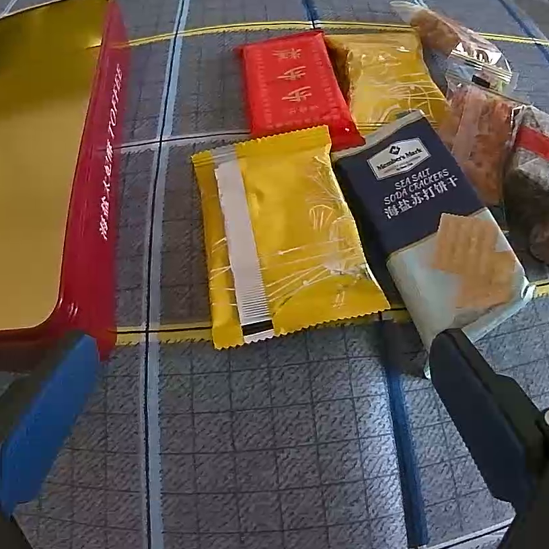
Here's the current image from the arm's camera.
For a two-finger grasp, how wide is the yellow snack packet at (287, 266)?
~6.7 cm
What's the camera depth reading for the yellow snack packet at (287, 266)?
~17.3 cm
